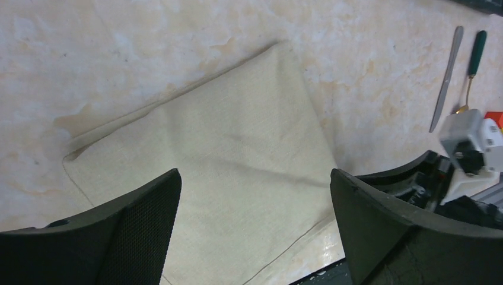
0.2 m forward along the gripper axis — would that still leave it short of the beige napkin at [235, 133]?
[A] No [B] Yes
A

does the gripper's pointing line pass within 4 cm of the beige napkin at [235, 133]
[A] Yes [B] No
B

